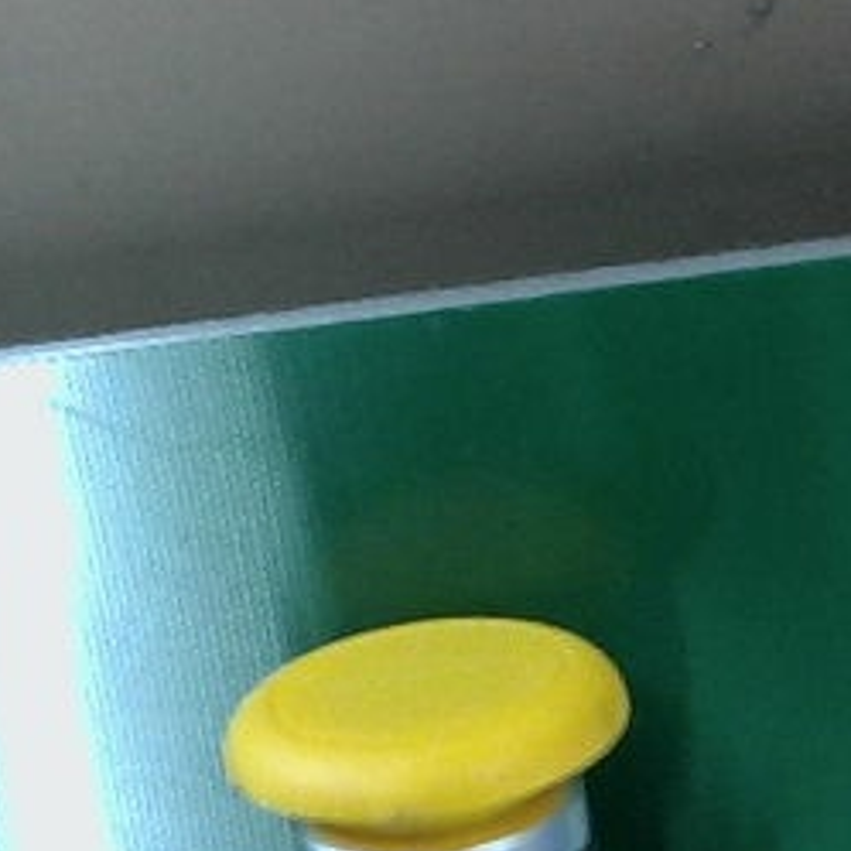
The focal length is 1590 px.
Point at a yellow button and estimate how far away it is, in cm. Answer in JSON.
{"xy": [428, 726], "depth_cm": 15.3}
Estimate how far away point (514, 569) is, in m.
0.173
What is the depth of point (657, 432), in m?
0.168
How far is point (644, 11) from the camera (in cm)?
22.7
